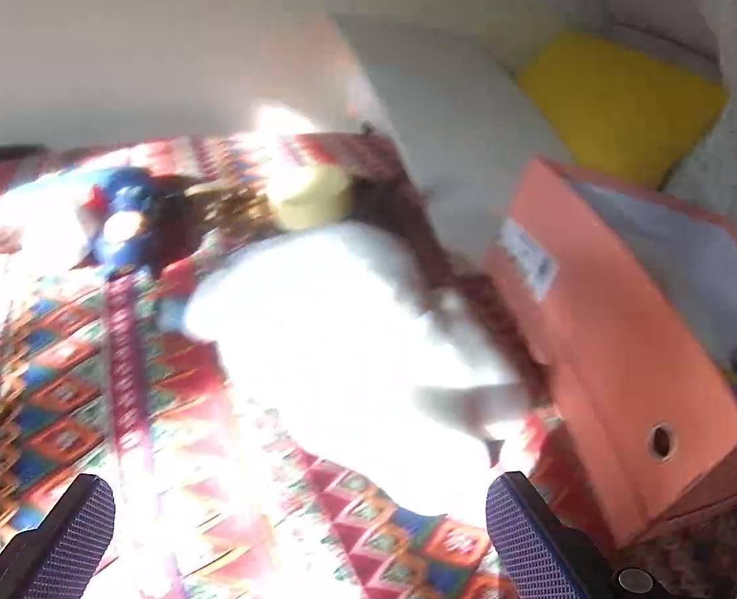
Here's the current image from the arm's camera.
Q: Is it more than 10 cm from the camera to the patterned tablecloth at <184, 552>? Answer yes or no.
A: yes
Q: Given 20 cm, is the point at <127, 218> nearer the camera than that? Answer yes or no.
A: no
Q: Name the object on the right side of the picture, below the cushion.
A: An orange box
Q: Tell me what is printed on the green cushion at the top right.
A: The cushion at the top right is yellow, not green, and no print is visible on it.
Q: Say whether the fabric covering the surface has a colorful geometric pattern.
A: Yes, the fabric has a colorful geometric pattern.
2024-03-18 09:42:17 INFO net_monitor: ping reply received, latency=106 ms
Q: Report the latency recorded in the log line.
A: The recorded latency is 106 ms.
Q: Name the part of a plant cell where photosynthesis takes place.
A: The chloroplast
